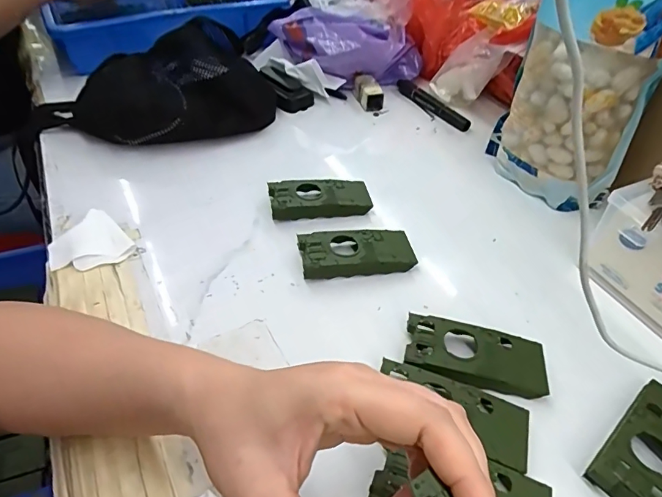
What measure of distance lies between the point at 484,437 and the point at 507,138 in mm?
349

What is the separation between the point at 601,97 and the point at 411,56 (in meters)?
0.336

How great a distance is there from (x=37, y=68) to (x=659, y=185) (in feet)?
2.444

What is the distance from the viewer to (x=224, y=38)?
0.575 m

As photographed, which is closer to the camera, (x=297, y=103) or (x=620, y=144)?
(x=620, y=144)

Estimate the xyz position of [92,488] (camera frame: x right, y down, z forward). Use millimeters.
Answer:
(-143, 144, 274)

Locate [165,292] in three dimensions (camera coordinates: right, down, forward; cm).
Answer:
(-14.2, 3.8, 39.2)

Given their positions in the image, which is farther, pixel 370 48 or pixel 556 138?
pixel 370 48

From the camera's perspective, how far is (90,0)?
68.3 centimetres

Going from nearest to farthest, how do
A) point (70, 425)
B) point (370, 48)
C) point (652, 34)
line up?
point (70, 425), point (652, 34), point (370, 48)

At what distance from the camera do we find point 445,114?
2.060ft

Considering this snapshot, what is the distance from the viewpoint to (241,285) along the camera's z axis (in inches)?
15.94

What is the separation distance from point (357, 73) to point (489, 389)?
491 mm

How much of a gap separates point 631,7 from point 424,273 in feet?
0.957

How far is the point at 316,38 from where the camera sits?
0.627 metres

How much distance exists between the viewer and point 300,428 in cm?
18.5

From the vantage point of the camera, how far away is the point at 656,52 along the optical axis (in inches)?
15.36

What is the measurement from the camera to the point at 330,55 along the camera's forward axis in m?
0.630

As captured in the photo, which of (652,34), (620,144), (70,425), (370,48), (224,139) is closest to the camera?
(70,425)

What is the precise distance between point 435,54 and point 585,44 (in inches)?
11.17

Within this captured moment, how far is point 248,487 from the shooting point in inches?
7.00

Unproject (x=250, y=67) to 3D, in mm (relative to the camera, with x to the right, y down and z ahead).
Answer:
(-112, -251, 639)

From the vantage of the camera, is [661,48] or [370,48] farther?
[370,48]
